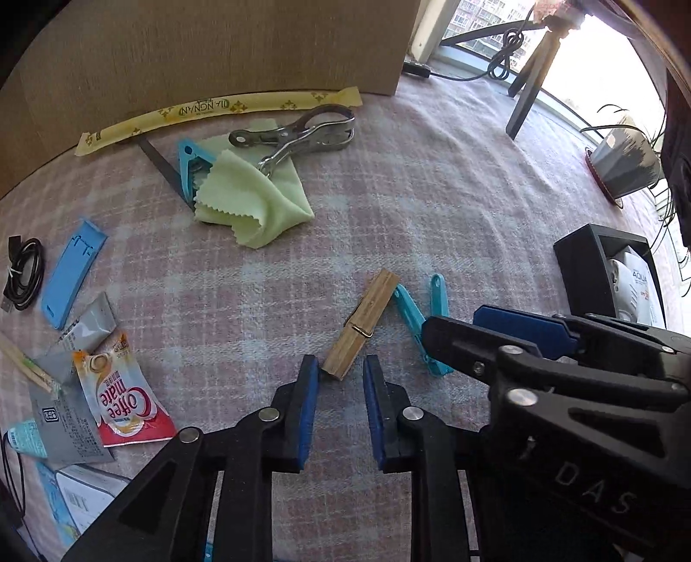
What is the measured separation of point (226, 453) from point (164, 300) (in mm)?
105

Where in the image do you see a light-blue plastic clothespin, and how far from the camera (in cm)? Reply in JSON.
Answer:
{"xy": [412, 313], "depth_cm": 13.8}

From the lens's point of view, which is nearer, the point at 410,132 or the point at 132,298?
the point at 132,298

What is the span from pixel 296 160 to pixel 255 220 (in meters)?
0.06

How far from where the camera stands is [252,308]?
136 millimetres

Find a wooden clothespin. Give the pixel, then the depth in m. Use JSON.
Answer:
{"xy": [362, 324], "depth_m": 0.132}

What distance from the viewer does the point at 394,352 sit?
0.14 metres

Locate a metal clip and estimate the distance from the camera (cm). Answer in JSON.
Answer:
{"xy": [298, 134], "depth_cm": 16.0}

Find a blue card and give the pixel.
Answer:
(71, 272)

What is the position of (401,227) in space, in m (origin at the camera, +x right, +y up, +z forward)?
(0.038, 0.040, 0.159)

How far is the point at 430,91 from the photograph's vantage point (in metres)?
0.21

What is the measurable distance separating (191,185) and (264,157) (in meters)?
0.05

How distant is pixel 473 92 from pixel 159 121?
1.151 feet

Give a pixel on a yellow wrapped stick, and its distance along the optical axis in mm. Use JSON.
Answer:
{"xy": [215, 108], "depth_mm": 165}

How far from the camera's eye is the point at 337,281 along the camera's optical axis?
0.476ft

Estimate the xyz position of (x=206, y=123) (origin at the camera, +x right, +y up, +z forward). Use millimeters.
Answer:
(-112, 139, 167)

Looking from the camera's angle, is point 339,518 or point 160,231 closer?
point 339,518

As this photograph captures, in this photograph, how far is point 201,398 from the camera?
120mm

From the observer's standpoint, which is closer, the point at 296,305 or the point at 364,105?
the point at 296,305

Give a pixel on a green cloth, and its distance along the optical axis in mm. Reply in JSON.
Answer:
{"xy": [255, 202], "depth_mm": 139}

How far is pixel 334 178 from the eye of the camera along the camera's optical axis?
0.16 m

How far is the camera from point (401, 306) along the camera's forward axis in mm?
142

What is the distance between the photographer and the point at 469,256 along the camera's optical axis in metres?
0.16
